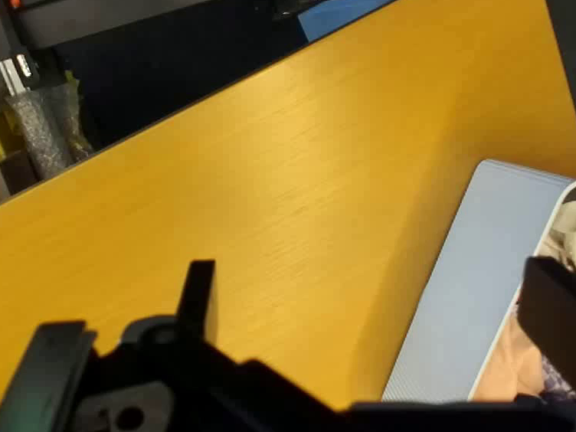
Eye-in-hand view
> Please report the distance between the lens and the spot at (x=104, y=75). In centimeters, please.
124.7 centimeters
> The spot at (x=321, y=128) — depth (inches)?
24.9 inches
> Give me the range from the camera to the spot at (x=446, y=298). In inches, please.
26.1 inches
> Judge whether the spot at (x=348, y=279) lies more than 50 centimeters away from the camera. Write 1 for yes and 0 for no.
1
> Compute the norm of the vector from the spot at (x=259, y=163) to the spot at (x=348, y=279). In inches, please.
7.2 inches
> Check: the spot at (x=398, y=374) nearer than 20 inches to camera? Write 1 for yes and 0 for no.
0
